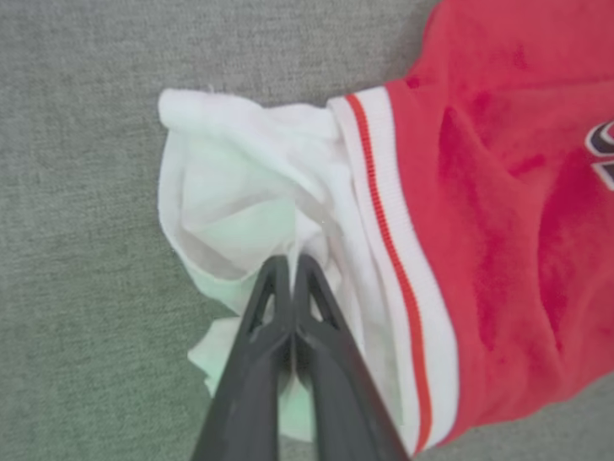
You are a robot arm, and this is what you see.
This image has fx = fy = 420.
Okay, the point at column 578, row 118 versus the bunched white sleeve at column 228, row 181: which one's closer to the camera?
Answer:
The bunched white sleeve at column 228, row 181.
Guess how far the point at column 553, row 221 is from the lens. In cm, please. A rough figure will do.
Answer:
About 13 centimetres.
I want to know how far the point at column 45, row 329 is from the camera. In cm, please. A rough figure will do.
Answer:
About 11 centimetres.
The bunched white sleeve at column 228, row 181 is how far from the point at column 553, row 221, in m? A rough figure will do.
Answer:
About 0.10 metres.
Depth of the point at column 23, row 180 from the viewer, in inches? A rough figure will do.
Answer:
About 4 inches.
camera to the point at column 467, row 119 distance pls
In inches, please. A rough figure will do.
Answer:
About 5 inches.
